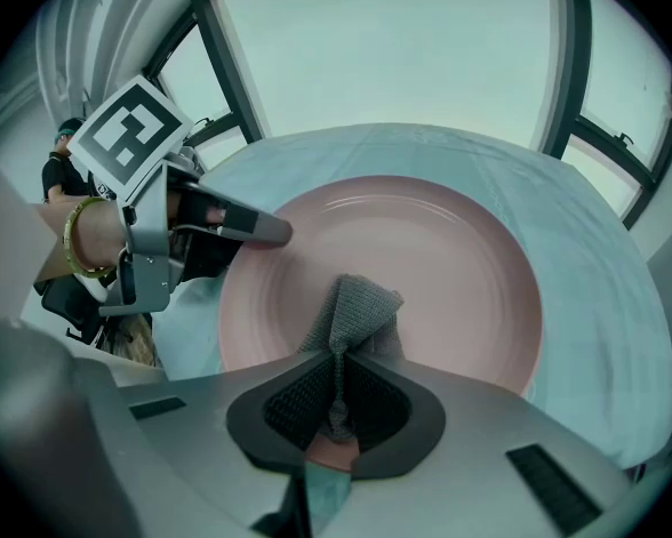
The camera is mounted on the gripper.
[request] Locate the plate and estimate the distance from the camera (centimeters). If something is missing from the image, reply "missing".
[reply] (432,273), 14.5 centimeters
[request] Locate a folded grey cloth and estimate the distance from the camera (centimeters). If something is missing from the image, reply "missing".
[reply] (349,316), 10.9 centimeters
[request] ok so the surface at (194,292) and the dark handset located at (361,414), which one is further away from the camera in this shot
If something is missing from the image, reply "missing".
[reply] missing
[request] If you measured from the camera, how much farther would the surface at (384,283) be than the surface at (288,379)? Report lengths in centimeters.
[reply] 8.8
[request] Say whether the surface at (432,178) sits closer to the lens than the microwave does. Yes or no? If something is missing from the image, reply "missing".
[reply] missing
